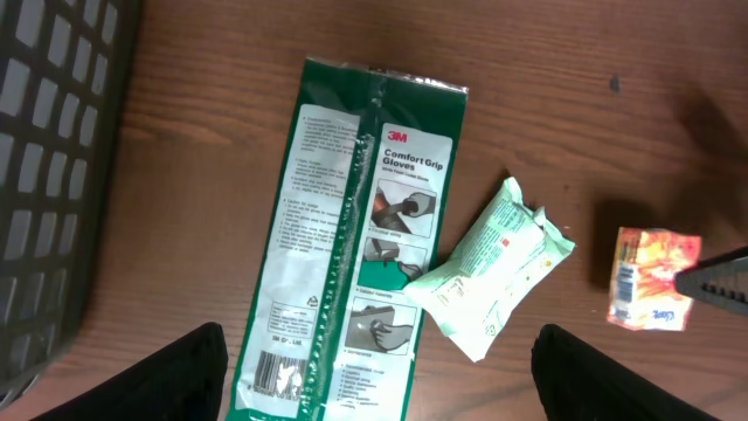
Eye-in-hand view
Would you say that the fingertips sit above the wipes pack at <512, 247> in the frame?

no

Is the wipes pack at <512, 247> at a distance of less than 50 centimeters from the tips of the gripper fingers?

yes

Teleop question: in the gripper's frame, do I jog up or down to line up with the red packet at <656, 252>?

down

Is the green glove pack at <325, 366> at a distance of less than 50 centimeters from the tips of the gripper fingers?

yes

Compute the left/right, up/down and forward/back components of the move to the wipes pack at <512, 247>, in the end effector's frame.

10.3 centimeters to the right / 7.8 centimeters down / 17.5 centimeters forward

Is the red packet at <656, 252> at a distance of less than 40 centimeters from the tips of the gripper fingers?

yes

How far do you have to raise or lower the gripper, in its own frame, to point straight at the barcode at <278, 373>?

15.8 centimeters down

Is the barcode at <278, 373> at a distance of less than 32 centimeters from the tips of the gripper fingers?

yes

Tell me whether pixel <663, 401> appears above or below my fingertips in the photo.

below

